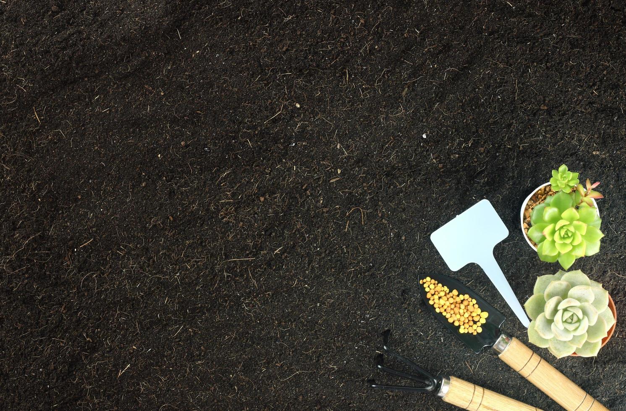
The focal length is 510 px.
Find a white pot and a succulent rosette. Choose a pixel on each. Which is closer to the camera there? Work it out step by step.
White pot: at (525, 208), depth: about 42.1 cm
Succulent rosette: at (569, 314), depth: about 36.0 cm
Comparison: 36.0 < 42.1
Closer to the camera: succulent rosette
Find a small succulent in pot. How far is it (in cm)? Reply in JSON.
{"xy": [567, 221], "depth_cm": 35.2}
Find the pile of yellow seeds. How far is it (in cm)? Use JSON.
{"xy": [455, 306], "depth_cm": 43.8}
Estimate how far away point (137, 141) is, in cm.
46.1
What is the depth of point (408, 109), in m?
0.448
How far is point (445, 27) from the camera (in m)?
0.444
